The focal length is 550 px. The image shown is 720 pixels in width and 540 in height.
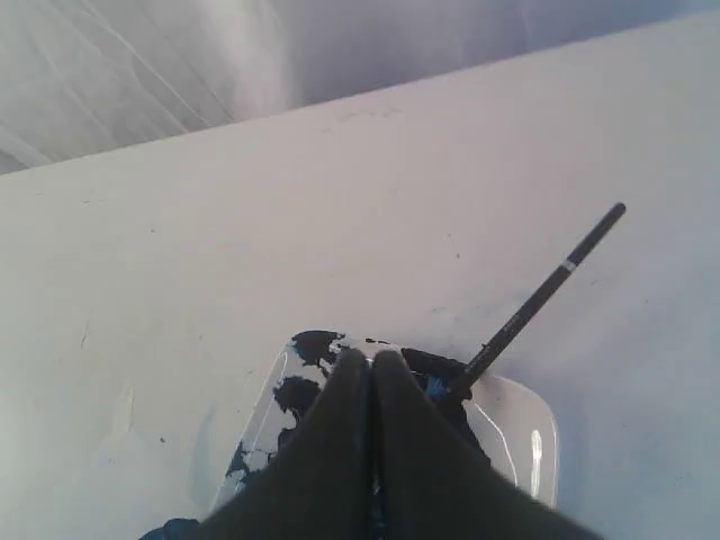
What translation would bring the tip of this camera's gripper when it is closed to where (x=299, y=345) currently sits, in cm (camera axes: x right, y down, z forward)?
(-5.4, 5.5, 36.8)

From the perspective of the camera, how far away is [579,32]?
59.0cm

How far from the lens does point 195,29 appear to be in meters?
0.683

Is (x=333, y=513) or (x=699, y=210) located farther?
(x=699, y=210)

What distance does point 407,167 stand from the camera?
55.2 centimetres

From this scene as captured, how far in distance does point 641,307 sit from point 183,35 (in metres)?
0.596

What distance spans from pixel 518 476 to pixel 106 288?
18.70 inches

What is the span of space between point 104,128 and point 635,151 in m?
0.764

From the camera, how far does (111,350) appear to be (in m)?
0.579

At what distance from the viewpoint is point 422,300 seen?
1.567ft

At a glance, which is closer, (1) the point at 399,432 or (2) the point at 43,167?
(1) the point at 399,432

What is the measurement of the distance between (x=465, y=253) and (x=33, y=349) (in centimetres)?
48.6

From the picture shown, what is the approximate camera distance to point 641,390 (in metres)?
0.386

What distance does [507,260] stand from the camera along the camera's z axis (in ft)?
1.531

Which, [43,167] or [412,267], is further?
[43,167]

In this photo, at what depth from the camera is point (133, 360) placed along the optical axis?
0.562 m

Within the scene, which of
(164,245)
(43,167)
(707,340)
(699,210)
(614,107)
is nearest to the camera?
(707,340)

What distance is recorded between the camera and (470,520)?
6.1 centimetres

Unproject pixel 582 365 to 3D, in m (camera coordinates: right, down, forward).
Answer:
(0.163, 0.088, 0.408)

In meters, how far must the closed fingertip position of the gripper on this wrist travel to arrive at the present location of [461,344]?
0.339

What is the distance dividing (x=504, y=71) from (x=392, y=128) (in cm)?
12.5

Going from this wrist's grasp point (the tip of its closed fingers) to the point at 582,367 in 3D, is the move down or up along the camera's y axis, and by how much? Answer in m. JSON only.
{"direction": "down", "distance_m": 0.055}

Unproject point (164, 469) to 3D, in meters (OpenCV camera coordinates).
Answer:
(-0.170, 0.196, 0.489)

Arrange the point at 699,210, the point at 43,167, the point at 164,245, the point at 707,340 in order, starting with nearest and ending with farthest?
the point at 707,340 < the point at 699,210 < the point at 164,245 < the point at 43,167

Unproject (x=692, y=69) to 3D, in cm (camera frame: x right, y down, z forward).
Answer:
(28.8, -15.2, 48.3)

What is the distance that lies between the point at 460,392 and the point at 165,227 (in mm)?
392

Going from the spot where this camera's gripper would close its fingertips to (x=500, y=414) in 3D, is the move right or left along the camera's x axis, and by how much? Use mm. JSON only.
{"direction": "right", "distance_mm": 100}
